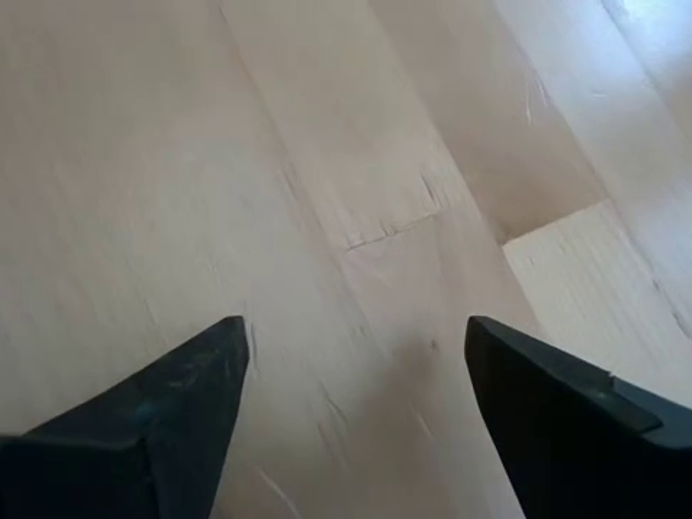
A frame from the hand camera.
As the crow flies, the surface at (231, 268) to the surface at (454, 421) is 69 mm.
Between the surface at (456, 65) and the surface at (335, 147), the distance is 54 mm.
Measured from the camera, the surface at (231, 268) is 117 mm away.
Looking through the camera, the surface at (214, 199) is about 122 mm away.
